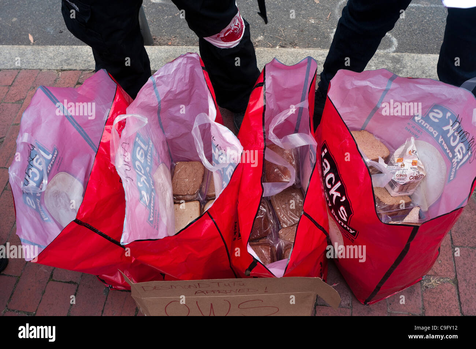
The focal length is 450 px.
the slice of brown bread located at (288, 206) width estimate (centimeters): 10
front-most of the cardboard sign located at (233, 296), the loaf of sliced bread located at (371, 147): cardboard sign
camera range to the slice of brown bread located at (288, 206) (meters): 1.12
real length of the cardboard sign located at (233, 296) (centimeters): 43
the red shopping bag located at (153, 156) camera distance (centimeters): 108
